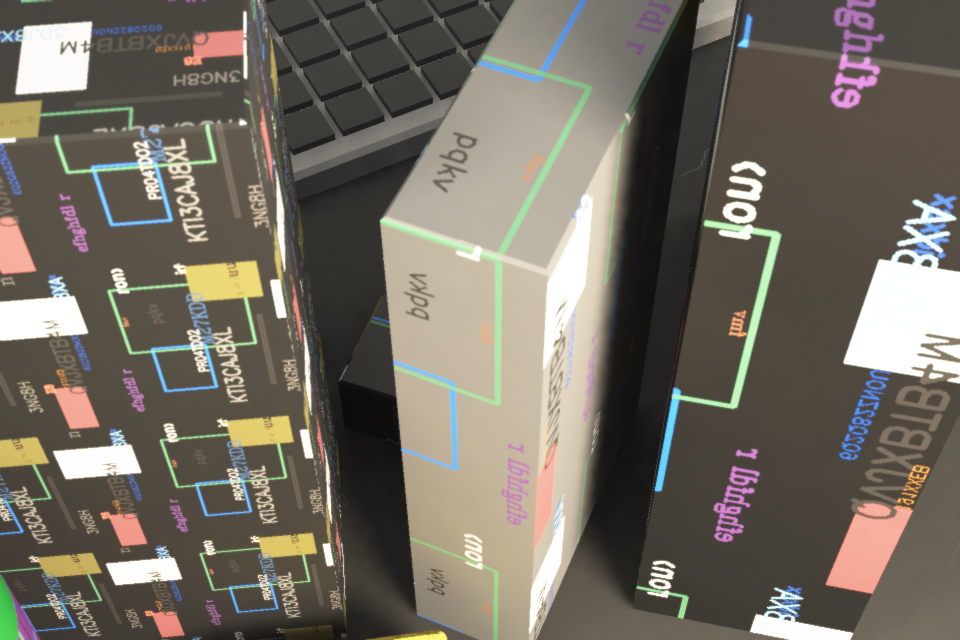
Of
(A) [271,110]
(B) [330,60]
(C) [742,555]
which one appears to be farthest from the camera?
(B) [330,60]

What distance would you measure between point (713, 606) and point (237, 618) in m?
0.131

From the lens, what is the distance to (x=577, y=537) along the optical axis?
422 millimetres

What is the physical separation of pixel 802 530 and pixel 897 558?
79mm

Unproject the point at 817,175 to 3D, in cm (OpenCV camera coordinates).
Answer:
(6.1, -2.6, 26.0)

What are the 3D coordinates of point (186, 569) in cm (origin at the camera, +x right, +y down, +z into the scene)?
(-7.5, 6.3, 36.8)

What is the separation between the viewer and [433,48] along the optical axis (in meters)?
0.528

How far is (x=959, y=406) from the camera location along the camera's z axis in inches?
12.04

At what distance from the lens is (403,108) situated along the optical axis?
51.1 centimetres

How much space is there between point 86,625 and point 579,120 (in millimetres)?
201

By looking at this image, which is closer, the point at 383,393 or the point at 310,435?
the point at 310,435

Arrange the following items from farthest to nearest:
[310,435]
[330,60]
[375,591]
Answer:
1. [330,60]
2. [375,591]
3. [310,435]

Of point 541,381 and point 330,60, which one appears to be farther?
point 330,60

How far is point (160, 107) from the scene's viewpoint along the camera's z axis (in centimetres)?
24.5

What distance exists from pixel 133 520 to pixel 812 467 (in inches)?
6.32

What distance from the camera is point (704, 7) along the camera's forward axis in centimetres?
54.5

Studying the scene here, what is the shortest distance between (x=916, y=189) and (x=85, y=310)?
15.6 centimetres

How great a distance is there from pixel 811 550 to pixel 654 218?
0.305 feet

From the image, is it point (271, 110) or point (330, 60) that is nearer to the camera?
point (271, 110)

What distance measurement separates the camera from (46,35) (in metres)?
0.256

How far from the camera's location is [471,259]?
271 millimetres

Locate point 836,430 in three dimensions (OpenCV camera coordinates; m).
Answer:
(0.079, 0.025, 0.323)

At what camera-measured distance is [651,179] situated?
1.115ft
